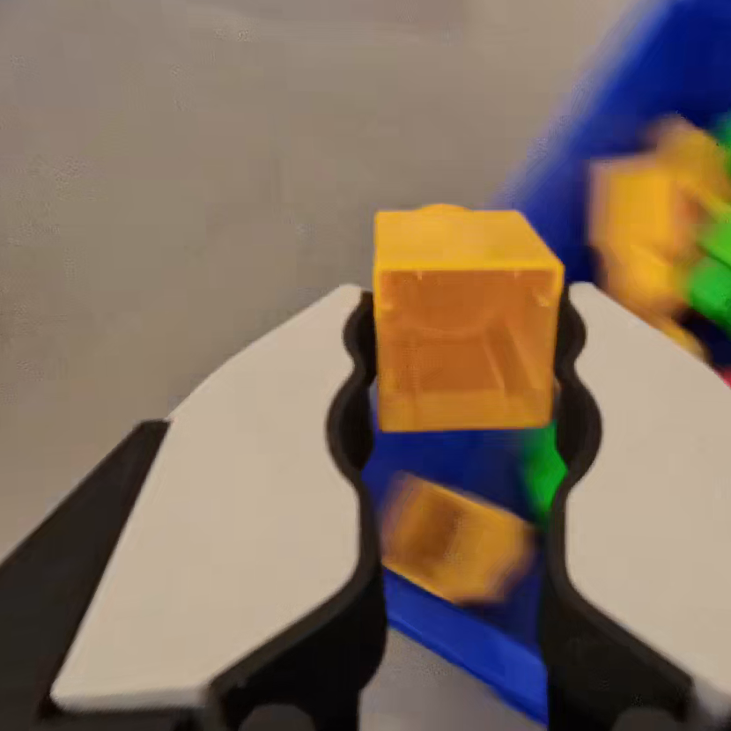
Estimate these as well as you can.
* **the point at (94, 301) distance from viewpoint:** 38.7 cm.
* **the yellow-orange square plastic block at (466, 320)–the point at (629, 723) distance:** 7.2 cm.
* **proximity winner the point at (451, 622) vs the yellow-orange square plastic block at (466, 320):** The yellow-orange square plastic block at (466, 320).
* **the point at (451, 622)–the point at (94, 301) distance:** 25.4 cm.
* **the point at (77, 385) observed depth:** 36.7 cm.
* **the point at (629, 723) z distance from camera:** 5.8 cm.
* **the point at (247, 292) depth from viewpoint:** 37.0 cm.
